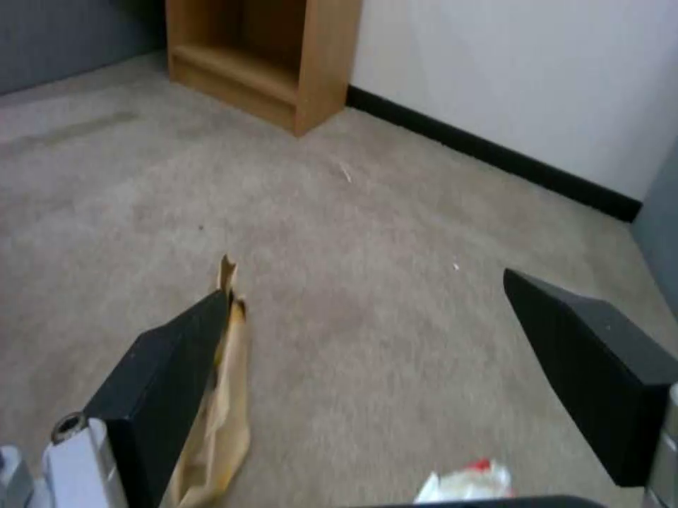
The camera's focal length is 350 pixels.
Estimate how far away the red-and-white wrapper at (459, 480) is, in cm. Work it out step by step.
Real size ≈ 8.2 cm
Edges: (424, 483), (511, 478)
Apparent size = √((511 - 424)² + (483 - 478)²) = 87 px
Distance from the camera = focal length · real size / apparent size = 350 · 8.2 / 87 = 33.0 cm
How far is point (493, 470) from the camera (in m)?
0.335
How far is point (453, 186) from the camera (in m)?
0.829
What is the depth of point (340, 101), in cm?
101.4
